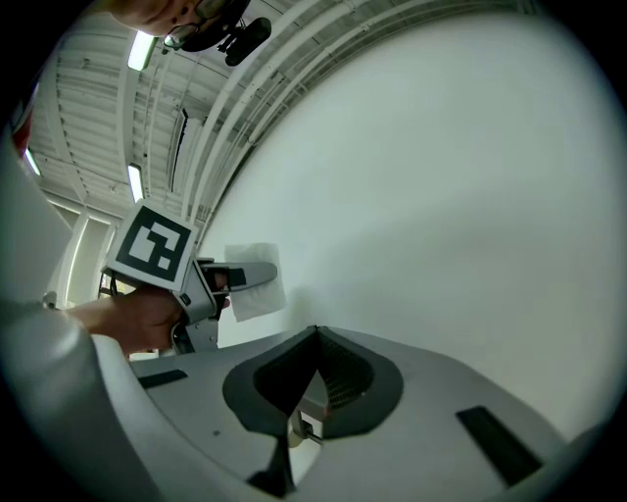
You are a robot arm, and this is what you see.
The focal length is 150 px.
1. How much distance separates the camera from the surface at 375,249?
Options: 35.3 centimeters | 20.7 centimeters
20.7 centimeters
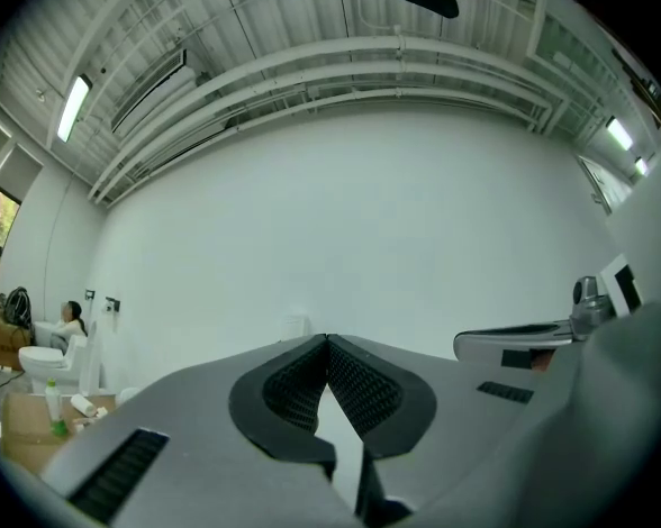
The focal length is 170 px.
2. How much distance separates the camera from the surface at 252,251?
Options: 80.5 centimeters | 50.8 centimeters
80.5 centimeters
